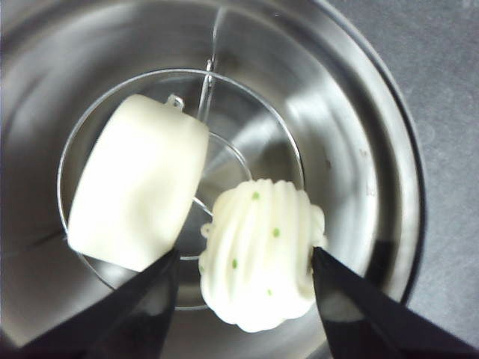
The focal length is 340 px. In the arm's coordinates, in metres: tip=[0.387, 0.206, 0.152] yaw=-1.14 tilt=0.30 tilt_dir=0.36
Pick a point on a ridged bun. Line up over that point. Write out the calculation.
Ridged bun: pixel (246, 258)
Spot straight below the gripper: (248, 258)
Gap right in the image ≈ 0.000 m
Gap up in the image ≈ -0.001 m
Image right, in the arm's axes = (cos(yaw), sin(yaw)) = (cos(-1.14), sin(-1.14)) = (0.418, -0.909)
Image up, in the arm's axes = (-sin(yaw), cos(yaw)) = (0.909, 0.418)
Move = gap right · image right + gap up · image up = 0.000 · (0.418, -0.909) + (-0.001) · (0.909, 0.418) = (-0.001, 0.000) m
Target = tip + move = (0.387, 0.206) + (-0.001, 0.000) = (0.386, 0.206) m
Length of the move = √((-0.001)² + 0.000²) = 0.001 m
Already lined up (within 0.02 m)? 0.001 < 0.02, so yes
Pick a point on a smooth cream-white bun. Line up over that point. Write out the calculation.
Smooth cream-white bun: pixel (138, 183)
Spot straight below the gripper: (248, 258)
Gap right in the image ≈ -0.037 m
Gap up in the image ≈ 0.028 m
Image right, in the arm's axes = (cos(yaw), sin(yaw)) = (cos(-1.14), sin(-1.14)) = (0.418, -0.909)
Image up, in the arm's axes = (-sin(yaw), cos(yaw)) = (0.909, 0.418)
Move = gap right · image right + gap up · image up = -0.037 · (0.418, -0.909) + 0.028 · (0.909, 0.418) = (0.010, 0.045) m
Target = tip + move = (0.387, 0.206) + (0.010, 0.045) = (0.397, 0.251) m
Length of the move = √(0.010² + 0.045²) = 0.046 m
Already lined up (within 0.02 m)? 0.046 ≥ 0.02, so no
